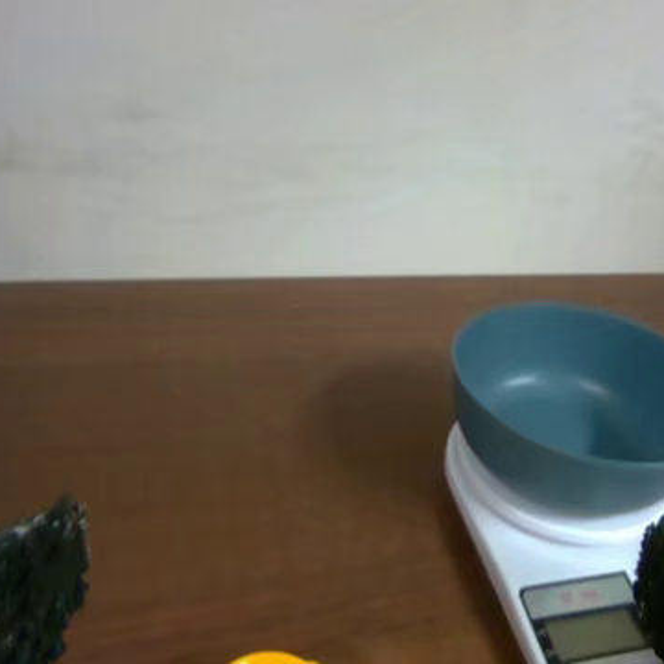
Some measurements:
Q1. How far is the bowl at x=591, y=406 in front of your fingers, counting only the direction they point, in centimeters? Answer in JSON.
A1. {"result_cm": 29.7}

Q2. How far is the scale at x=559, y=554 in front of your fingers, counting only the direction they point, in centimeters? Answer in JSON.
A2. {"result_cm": 18.5}

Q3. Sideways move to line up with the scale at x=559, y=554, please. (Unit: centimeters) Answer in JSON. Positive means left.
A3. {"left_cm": -10.8}

